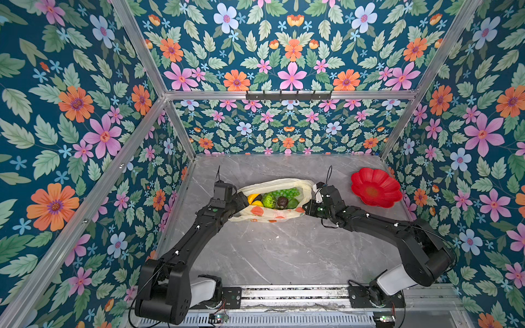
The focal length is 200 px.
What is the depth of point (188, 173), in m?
1.202
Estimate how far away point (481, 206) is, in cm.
68.1
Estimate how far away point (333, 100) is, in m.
0.998
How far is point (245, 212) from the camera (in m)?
0.898
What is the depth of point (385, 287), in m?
0.629
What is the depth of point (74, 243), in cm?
51.7
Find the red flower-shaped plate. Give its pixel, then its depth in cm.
(376, 187), 108.7 cm
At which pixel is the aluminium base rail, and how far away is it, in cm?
(324, 307), 73.7 cm
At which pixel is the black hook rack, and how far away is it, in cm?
(314, 96), 93.5 cm
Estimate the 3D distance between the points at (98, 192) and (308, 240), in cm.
77.4
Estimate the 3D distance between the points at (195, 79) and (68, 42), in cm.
41.5
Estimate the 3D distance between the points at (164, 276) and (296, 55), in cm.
88.0
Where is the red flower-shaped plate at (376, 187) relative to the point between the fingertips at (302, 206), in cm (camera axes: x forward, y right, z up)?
17.6, 41.9, 7.2
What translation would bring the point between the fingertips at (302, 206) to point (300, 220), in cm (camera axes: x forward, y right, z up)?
5.6, -0.5, -7.8
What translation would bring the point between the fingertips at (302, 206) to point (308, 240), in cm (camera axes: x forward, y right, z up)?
-0.9, 2.2, -15.4
